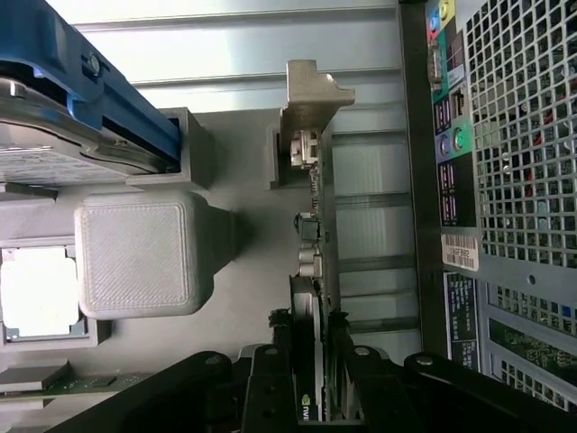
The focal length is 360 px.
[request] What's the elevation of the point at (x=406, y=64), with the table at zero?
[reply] 19 mm
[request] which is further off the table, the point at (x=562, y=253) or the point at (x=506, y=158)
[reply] the point at (x=562, y=253)
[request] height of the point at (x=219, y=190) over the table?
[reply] 0 mm
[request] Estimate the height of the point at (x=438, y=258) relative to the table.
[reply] 18 mm
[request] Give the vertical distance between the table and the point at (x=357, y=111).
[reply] 0 mm
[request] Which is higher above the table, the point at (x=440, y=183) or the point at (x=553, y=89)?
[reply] the point at (x=553, y=89)
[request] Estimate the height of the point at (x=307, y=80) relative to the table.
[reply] 125 mm
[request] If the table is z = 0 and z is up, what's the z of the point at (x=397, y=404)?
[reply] 146 mm
